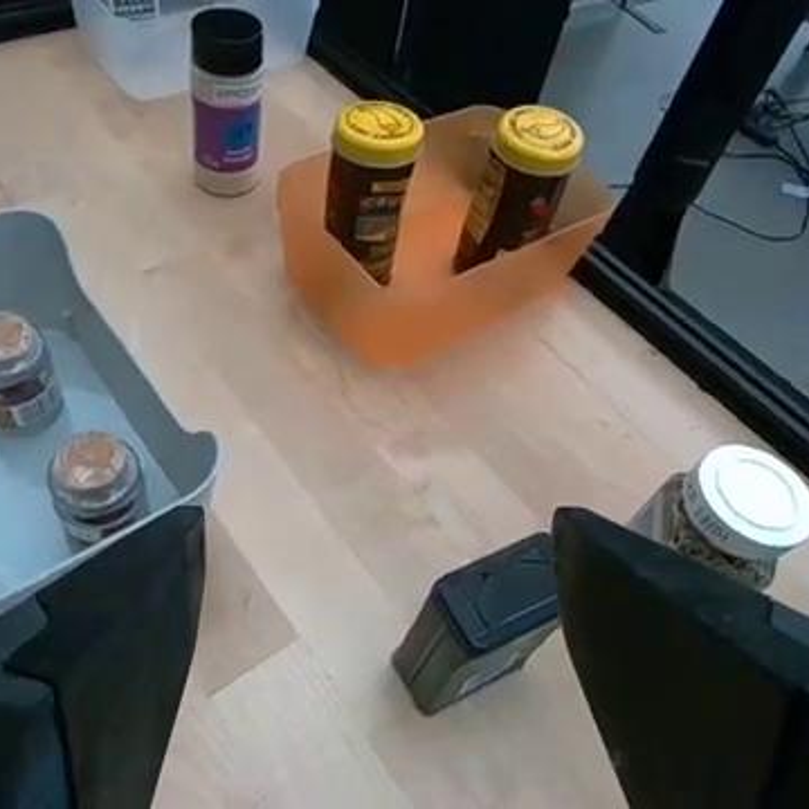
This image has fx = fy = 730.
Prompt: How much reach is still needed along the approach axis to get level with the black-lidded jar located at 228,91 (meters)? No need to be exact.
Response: Still 0.40 meters.

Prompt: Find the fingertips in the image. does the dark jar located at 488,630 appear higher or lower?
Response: The dark jar located at 488,630 is lower in the image.

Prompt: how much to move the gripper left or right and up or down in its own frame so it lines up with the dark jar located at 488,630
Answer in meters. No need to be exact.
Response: Go 0.05 meters right and 0.11 meters down.

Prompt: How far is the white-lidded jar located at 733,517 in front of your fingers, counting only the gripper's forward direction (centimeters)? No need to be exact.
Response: I'd say 14 centimeters.

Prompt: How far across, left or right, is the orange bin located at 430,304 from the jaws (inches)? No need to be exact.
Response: Just about 2 inches right.

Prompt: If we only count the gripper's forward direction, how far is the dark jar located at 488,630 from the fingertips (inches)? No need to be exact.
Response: Something like 5 inches.

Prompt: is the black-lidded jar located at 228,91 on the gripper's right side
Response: No.

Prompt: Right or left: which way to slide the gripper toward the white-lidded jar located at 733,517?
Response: I'm going with right.

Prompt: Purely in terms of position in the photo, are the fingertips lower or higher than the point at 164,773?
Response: The fingertips are higher in the photo.

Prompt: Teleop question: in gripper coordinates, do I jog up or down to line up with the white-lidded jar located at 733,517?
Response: Go down.

